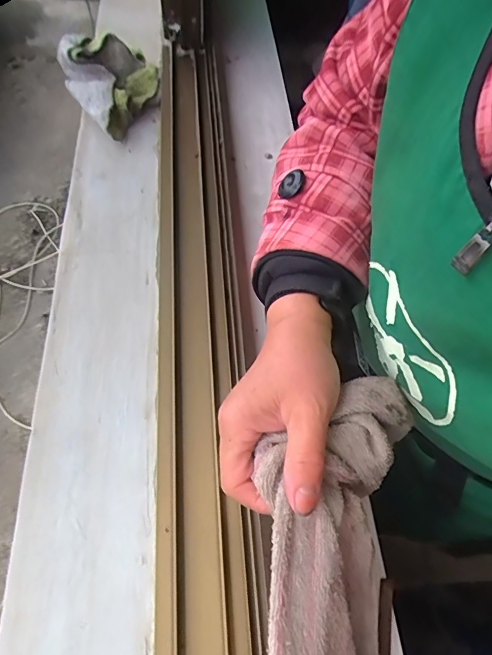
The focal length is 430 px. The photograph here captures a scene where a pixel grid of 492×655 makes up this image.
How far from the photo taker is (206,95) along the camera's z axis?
562mm

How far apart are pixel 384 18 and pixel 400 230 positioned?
14.1 cm

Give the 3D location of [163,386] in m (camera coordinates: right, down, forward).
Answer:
(-0.070, 0.050, 0.365)

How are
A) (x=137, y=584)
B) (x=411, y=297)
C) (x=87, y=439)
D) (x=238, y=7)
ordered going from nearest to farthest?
(x=411, y=297) → (x=137, y=584) → (x=87, y=439) → (x=238, y=7)

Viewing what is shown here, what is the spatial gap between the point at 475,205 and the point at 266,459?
0.538ft

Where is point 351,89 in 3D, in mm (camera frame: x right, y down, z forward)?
(75, -171, 309)

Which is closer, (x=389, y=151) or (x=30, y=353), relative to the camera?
(x=389, y=151)

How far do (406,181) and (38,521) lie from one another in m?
0.35

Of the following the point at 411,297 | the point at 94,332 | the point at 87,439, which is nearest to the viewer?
the point at 411,297

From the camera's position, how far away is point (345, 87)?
1.022ft

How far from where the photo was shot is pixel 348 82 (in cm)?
30.9

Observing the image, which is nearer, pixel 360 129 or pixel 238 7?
pixel 360 129

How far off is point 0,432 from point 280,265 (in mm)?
1382

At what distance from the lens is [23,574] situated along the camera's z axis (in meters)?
0.32

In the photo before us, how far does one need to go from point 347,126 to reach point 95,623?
1.301 feet

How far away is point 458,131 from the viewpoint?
0.18m

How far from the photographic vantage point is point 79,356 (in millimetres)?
404

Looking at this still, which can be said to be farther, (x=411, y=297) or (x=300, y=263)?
(x=300, y=263)

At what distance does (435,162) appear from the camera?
0.654ft

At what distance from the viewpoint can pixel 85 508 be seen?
1.108 feet

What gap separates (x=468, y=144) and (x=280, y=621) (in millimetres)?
249

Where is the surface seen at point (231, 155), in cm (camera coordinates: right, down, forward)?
(-1.8, -21.2, 53.1)

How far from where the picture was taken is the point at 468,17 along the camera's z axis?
17.9 centimetres
